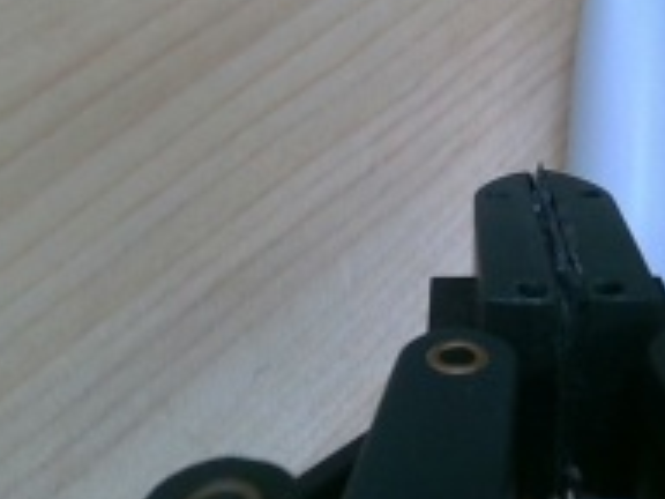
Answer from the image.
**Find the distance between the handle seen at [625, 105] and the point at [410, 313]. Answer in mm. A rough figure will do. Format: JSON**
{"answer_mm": 60}

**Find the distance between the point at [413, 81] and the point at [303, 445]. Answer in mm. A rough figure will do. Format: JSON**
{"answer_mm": 82}

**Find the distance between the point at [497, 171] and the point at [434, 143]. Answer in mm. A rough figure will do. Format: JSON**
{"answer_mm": 15}

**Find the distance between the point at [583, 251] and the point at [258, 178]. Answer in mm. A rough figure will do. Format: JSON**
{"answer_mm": 95}

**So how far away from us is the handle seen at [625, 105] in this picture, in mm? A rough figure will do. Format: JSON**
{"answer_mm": 144}

